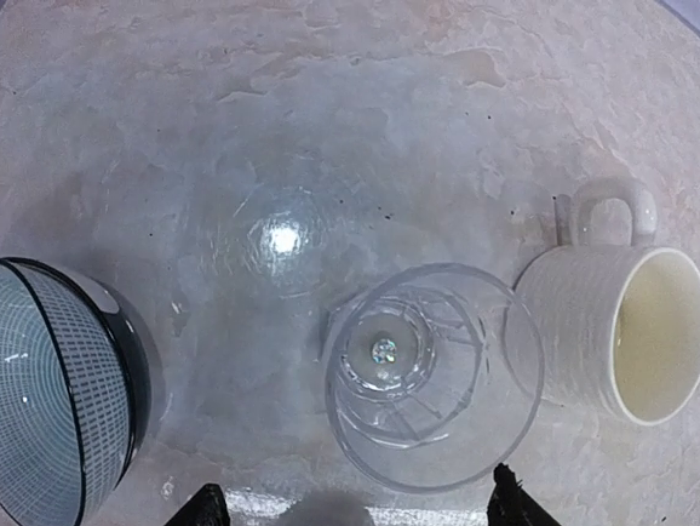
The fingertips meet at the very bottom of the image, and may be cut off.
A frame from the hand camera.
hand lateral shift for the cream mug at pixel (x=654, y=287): 177 mm right
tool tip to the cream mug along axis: 126 mm
